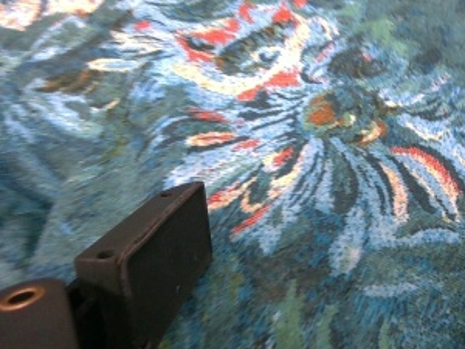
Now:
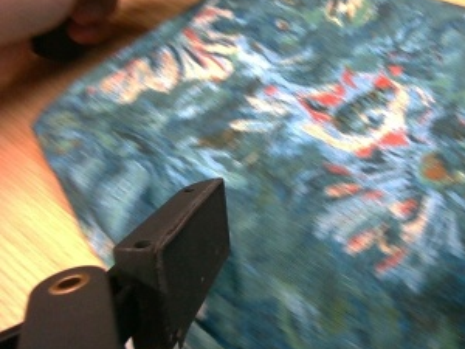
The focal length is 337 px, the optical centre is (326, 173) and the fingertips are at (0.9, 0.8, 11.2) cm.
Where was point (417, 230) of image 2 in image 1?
[285, 182]
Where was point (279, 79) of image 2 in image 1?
[155, 14]
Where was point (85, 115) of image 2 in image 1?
out of view
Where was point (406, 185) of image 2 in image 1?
[286, 131]
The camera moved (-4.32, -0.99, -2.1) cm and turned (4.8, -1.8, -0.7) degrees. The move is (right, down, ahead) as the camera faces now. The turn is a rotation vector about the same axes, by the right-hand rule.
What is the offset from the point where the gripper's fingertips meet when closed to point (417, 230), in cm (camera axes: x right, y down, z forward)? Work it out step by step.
In image 1: (285, 182)
Lens distortion: small
Without the rotation = (285, 182) rotated by (-4.8, 1.8, 0.7) degrees = (295, 210)
Shift in x = 295 - 417 = -122 px
Pixels from centre = 295 - 326 = -31 px
Depth = (focal length * move right - pixels from centre * move ahead) / shift = (337 * (-4.32) - (-31) * (-2.1)) / (-122) = (-1455.84 - 65.1) / (-122) = -1520.94 / (-122) = 12.5 cm
Right of the camera = (x - centre x) * depth / focal length = (417 - 326) * 12.5 / 337 = 3.4 cm
Down from the camera = (y - centre y) * depth / focal length = (230 - 173) * 12.5 / 337 = 2.1 cm
From the fingertips = (right, down, depth) - fingertips = (3.4, 2.1, 12.5) - (0.9, 0.8, 11.2) = (2.5, 1.3, 1.3) cm
Would closing now pinch that exact spot? maybe
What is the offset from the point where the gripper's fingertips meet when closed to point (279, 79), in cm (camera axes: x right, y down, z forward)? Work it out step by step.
In image 1: (155, 14)
Lens distortion: small
Without the rotation = (155, 14) rotated by (-4.8, 1.8, 0.7) degrees = (175, 47)
Shift in x = 175 - 279 = -104 px
Pixels from centre = 175 - 326 = -151 px
Depth = (focal length * move right - pixels from centre * move ahead) / shift = (337 * (-4.32) - (-151) * (-2.1)) / (-104) = (-1455.84 - 317.1) / (-104) = -1772.94 / (-104) = 17.0 cm
Right of the camera = (x - centre x) * depth / focal length = (279 - 326) * 17.0 / 337 = -2.4 cm
Down from the camera = (y - centre y) * depth / focal length = (79 - 173) * 17.0 / 337 = -4.7 cm
From the fingertips = (right, down, depth) - fingertips = (-2.4, -4.7, 17.0) - (0.9, 0.8, 11.2) = (-3.3, -5.5, 5.8) cm
Would closing now pinch that exact spot? no
